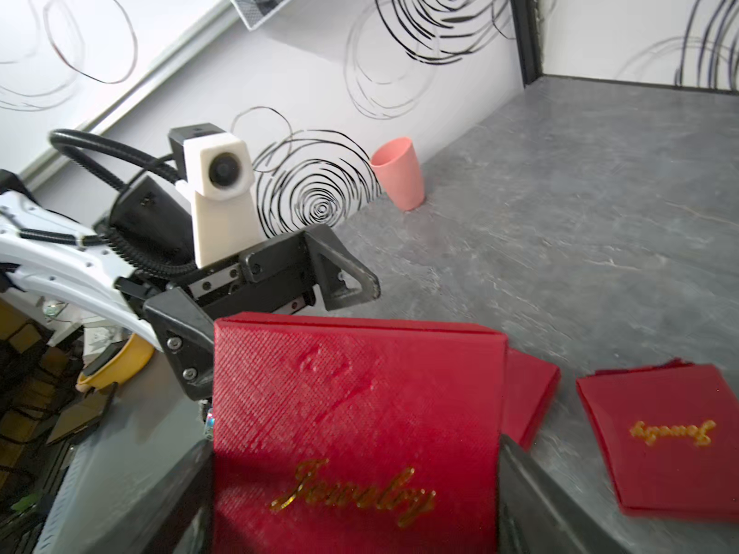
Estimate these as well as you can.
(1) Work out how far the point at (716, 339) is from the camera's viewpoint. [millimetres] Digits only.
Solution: 273
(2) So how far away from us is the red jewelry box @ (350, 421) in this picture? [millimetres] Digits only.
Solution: 82
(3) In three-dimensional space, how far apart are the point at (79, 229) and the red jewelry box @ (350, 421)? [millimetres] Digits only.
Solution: 374
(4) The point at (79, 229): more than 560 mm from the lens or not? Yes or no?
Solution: no
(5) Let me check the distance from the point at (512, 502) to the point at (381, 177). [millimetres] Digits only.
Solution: 503
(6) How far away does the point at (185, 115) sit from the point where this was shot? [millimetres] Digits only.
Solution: 554
